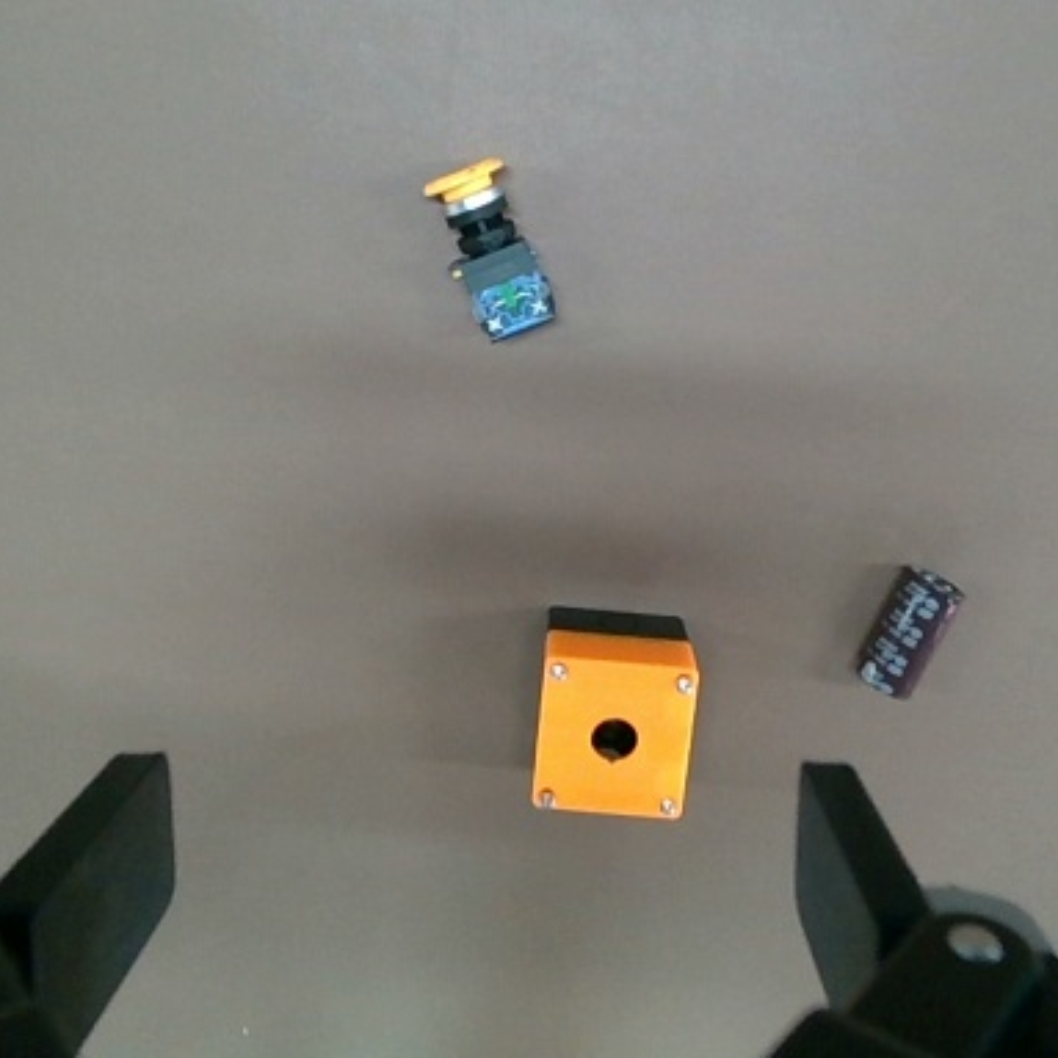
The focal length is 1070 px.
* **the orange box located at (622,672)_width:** 0.069 meters.
